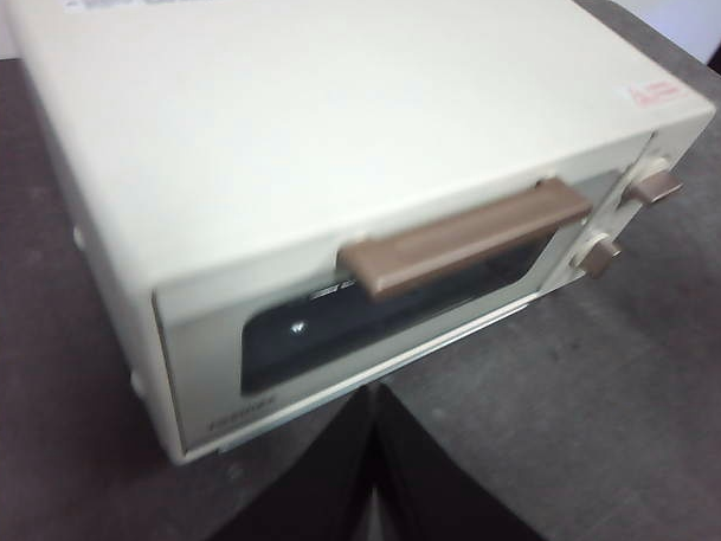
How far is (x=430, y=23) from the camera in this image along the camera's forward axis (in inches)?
13.06

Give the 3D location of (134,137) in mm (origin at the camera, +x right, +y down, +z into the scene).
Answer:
(-92, -54, 224)

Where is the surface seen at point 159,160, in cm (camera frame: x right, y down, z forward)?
(-8.1, -4.4, 21.9)

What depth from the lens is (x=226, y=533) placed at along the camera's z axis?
0.236 ft

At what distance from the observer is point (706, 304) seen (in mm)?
519

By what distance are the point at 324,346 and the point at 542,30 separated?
25.1 cm

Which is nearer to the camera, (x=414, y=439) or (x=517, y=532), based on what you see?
(x=517, y=532)

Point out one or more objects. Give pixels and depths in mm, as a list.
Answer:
- desk [626,411]: 425 mm

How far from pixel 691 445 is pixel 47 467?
455 mm

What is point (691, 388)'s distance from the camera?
0.451m

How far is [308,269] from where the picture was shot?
0.231 metres

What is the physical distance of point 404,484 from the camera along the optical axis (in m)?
0.080

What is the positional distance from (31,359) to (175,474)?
12.8 centimetres

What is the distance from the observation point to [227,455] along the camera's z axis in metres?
0.350

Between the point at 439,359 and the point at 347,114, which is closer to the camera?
the point at 347,114

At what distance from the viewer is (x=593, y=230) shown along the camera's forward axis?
394 millimetres

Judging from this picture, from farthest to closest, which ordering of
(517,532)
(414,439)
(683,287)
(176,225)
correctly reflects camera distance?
(683,287) → (176,225) → (414,439) → (517,532)

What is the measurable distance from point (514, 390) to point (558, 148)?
0.704 ft
